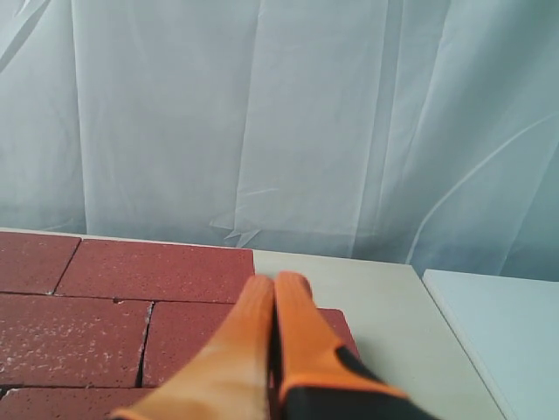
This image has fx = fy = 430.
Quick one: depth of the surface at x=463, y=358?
59 cm
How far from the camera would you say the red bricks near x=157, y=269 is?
56 cm
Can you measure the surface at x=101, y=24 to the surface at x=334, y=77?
34 cm
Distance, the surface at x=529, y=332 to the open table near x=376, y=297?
23 cm
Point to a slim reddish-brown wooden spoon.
not in view
